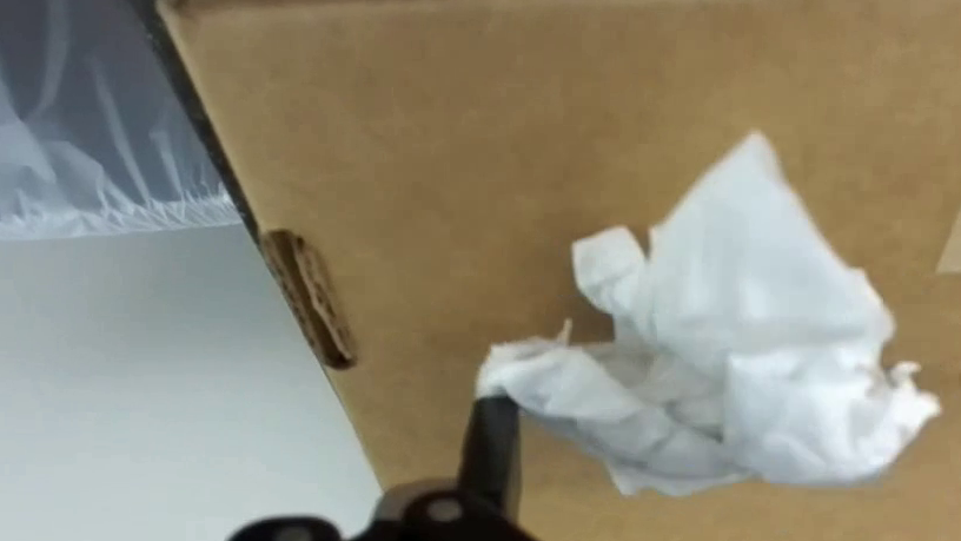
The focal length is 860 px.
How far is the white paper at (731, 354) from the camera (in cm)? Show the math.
Actual size ~ 5.5 cm
Endpoints: (594, 455), (851, 267)
Size in the image = sqrt((851 - 594)**2 + (455 - 267)**2) = 318 px
Distance = focal length * actual size / size in the image = 860 * 5.5 / 318 = 14.9 cm
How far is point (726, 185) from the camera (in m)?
0.140
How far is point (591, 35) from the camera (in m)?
0.122
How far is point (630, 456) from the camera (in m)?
0.153
